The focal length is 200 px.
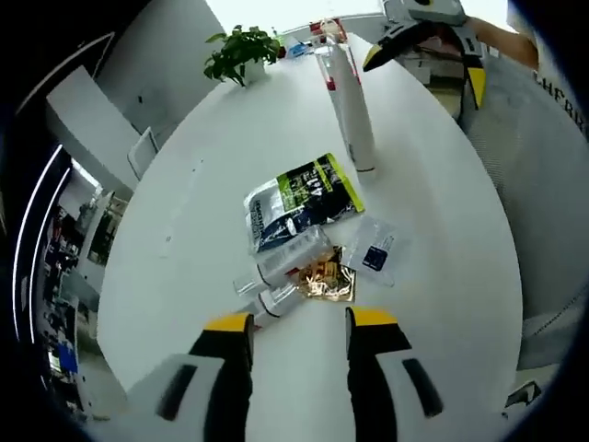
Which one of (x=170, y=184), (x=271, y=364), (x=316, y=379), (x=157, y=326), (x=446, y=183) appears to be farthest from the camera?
(x=170, y=184)

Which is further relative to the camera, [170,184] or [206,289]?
[170,184]

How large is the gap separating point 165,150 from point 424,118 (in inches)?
40.54

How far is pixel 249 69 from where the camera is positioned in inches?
26.53

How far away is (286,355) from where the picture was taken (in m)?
0.174

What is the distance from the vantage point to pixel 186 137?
0.673 m

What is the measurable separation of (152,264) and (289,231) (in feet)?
1.131

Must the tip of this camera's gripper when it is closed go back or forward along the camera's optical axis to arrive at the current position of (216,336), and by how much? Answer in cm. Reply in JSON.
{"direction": "back", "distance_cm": 5.1}

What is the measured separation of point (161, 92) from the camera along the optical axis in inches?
71.44

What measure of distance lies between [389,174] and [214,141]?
1.586ft

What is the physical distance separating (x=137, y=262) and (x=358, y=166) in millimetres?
556

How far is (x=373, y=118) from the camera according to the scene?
30.8 cm

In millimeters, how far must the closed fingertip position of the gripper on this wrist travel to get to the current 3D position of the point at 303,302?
86

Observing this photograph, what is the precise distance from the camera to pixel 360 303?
0.178 meters

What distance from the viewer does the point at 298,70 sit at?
24.61 inches

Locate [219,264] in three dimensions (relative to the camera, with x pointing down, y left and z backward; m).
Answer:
(0.066, 0.118, -0.268)

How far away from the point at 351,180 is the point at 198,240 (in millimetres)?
272

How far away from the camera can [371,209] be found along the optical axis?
0.735 feet

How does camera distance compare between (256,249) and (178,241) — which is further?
(178,241)

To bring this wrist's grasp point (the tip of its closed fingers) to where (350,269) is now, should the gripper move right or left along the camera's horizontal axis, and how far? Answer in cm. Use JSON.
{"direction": "right", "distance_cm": 5.7}

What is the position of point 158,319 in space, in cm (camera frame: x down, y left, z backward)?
(18.7, 26.6, -26.2)

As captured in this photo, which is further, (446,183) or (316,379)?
(446,183)

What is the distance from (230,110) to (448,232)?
0.736 m

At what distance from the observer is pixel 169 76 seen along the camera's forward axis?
5.383 ft

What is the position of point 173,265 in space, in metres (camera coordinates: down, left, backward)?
(0.086, 0.240, -0.310)

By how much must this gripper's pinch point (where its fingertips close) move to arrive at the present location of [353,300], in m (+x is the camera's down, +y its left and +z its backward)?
(0.031, -0.059, -0.057)

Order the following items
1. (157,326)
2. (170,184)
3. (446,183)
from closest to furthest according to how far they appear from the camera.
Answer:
(446,183) → (157,326) → (170,184)
